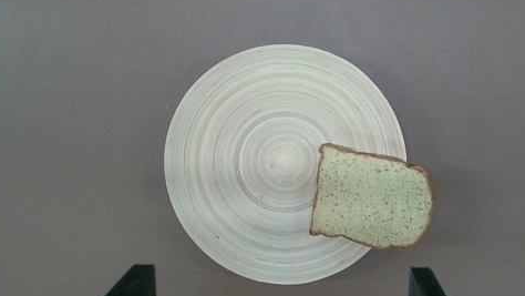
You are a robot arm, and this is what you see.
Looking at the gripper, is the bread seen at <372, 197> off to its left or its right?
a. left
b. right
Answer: b
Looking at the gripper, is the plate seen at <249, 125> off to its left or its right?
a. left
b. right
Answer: a
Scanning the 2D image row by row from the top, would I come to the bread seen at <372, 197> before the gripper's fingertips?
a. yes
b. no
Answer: a
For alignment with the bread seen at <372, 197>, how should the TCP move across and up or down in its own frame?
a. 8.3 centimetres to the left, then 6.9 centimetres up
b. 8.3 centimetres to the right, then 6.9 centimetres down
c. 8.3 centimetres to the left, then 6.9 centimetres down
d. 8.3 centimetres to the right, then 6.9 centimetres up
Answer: b
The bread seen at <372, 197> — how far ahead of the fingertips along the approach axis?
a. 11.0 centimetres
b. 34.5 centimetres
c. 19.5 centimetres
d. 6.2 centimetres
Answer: b
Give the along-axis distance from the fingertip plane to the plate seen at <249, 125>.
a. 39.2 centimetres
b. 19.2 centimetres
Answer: a
